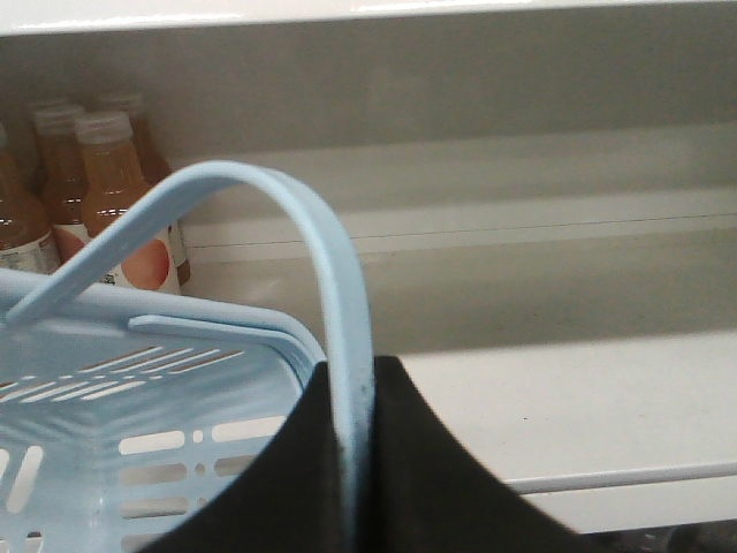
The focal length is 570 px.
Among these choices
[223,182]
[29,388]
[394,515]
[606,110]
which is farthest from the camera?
[606,110]

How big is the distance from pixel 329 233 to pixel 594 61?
1.908ft

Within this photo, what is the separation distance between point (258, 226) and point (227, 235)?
0.127 ft

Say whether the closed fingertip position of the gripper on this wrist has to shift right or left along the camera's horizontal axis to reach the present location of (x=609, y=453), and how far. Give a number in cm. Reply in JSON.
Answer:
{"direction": "right", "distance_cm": 16.6}

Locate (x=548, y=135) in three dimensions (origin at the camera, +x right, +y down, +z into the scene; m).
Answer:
(0.215, -0.130, 0.630)

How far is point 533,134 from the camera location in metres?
0.628

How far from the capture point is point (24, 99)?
0.537 m

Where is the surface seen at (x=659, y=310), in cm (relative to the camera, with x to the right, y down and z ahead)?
(28.3, 5.4, 52.9)

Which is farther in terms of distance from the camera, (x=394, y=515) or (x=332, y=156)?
(x=332, y=156)

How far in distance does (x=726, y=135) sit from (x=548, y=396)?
1.384 feet

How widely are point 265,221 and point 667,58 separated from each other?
45.8 cm

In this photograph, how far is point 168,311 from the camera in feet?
0.692

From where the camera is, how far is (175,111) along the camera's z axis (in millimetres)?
563

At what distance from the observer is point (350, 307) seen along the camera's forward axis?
0.106 metres

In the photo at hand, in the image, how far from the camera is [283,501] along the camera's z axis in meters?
0.067

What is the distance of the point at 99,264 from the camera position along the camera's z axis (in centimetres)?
15.5

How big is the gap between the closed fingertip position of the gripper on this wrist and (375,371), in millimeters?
15

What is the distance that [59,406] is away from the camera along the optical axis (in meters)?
0.301

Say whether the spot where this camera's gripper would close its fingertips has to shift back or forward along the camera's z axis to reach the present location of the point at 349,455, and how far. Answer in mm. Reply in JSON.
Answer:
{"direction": "back", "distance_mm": 26}

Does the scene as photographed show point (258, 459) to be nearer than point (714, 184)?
Yes

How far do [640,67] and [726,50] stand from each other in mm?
89

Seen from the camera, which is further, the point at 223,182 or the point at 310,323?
the point at 310,323

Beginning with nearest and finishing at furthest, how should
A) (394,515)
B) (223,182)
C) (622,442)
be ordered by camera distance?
(394,515)
(223,182)
(622,442)

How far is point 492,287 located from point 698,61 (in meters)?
0.326

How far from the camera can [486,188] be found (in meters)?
0.655

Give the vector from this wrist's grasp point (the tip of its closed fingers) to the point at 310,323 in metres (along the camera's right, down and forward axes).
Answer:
(-0.041, 0.034, 0.394)

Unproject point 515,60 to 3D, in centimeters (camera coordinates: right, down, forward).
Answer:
(16.7, -20.0, 59.1)
